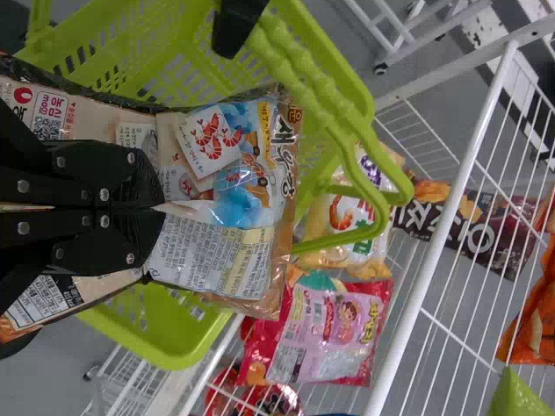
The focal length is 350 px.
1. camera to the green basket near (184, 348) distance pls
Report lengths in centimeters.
Approx. 31.6cm
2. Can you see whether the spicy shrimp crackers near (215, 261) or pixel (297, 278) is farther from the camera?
Pixel (297, 278)
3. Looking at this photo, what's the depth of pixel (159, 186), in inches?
Approx. 7.0in
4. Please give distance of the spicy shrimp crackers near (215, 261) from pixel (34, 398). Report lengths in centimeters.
Approx. 104.6cm
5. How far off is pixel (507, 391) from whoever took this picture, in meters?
Approx. 0.303m
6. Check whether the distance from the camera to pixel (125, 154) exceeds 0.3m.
No
